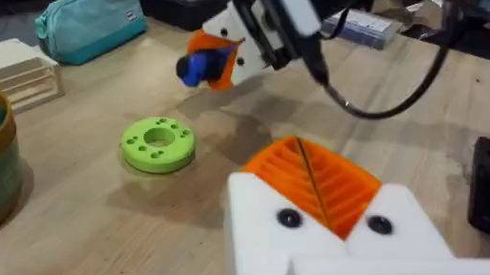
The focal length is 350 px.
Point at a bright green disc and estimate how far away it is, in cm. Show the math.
Location: (157, 139)
Edge pixels: (121, 145), (195, 145)
Size in pixels = 195 - 121 = 74 px
True size ≈ 8.6 cm
Depth = focal length · true size / size in pixels = 350 · 8.6 / 74 = 40.7 cm
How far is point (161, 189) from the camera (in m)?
0.379
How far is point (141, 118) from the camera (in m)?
0.479
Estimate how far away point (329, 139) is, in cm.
48.3
